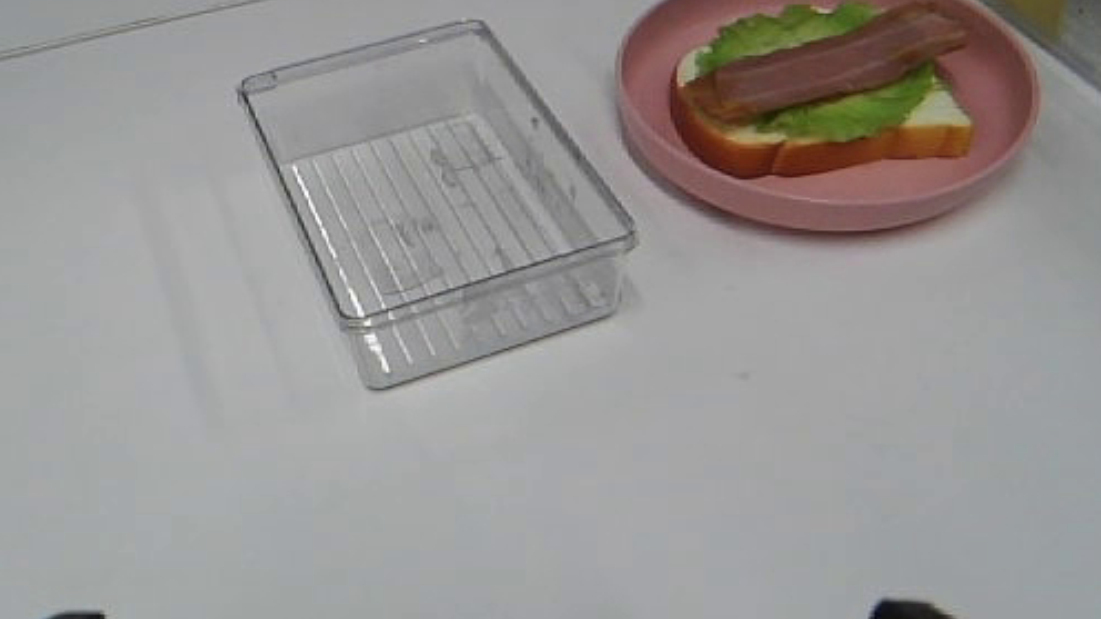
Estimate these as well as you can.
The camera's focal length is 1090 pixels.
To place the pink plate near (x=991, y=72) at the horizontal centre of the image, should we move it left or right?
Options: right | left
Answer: left
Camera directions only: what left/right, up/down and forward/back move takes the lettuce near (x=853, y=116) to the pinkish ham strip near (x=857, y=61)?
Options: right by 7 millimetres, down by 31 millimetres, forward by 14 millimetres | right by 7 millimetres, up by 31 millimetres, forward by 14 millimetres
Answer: right by 7 millimetres, up by 31 millimetres, forward by 14 millimetres
